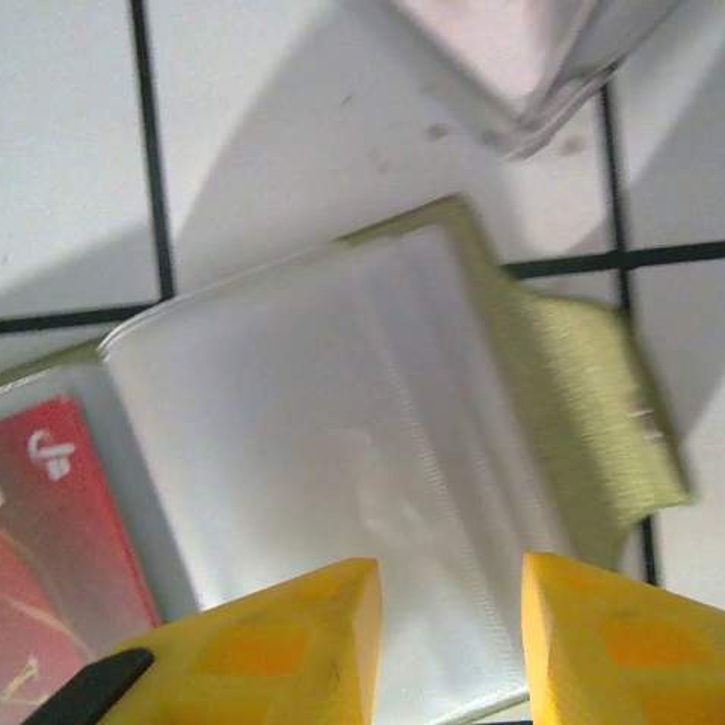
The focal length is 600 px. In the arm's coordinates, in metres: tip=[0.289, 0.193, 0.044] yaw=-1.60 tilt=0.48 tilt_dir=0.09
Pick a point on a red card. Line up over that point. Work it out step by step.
Red card: at (49, 592)
Where the gripper would land: (458, 531)
Gap right in the picture ≈ -0.089 m
Gap up in the picture ≈ -0.012 m
Picture right, in the arm's axes = (cos(yaw), sin(yaw)) = (cos(-1.60), sin(-1.60)) = (-0.029, -1.000)
Picture up, in the arm's axes = (-sin(yaw), cos(yaw)) = (1.000, -0.029)
Move = gap right · picture right + gap up · picture up = -0.089 · (-0.029, -1.000) + (-0.012) · (1.000, -0.029) = (-0.009, 0.089) m
New position = tip + move = (0.289, 0.193) + (-0.009, 0.089) = (0.280, 0.282) m
Distance to move = √((-0.009)² + 0.089²) = 0.089 m
Lined up already (within 0.02 m)? 0.089 ≥ 0.02, so no
